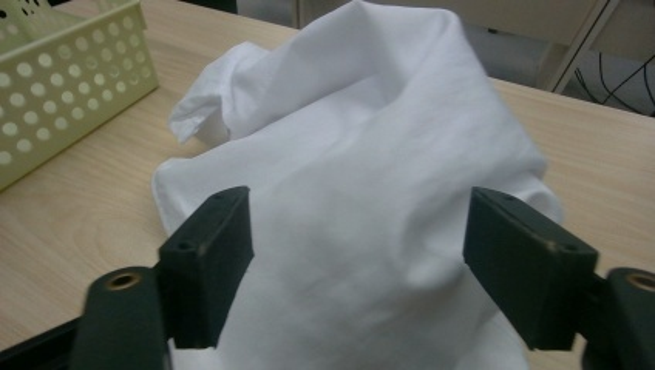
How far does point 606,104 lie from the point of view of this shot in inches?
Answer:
58.5 inches
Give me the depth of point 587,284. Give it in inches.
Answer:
2.5 inches
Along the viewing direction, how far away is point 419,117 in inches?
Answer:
5.3 inches
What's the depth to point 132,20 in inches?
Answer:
11.3 inches
